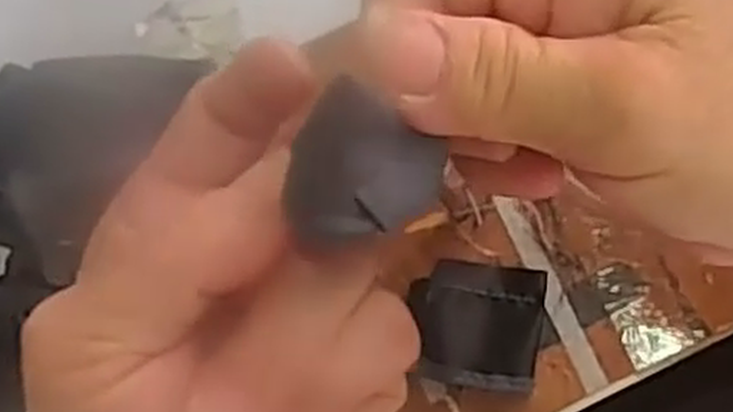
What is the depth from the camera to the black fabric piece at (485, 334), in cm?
39.3
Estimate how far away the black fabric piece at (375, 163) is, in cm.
17.9
